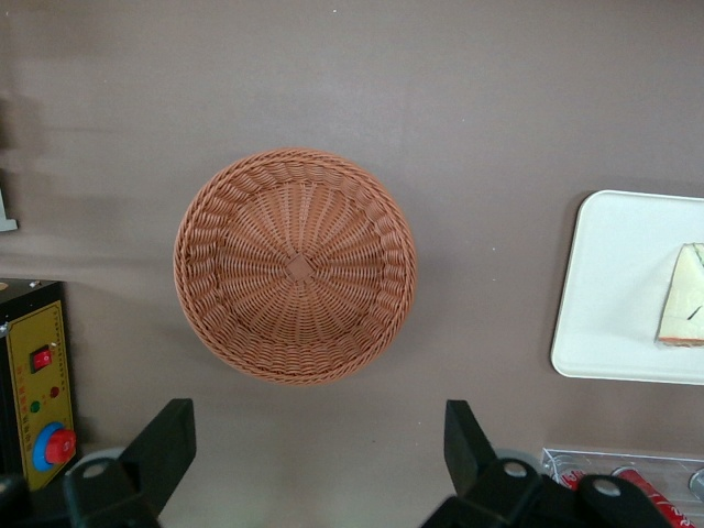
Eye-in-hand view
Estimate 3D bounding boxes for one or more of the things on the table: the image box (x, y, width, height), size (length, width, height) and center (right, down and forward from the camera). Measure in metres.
brown wicker basket: [175, 148, 241, 237]; [0.280, 0.279, 0.056]; [-0.068, 0.005, 0.540] m

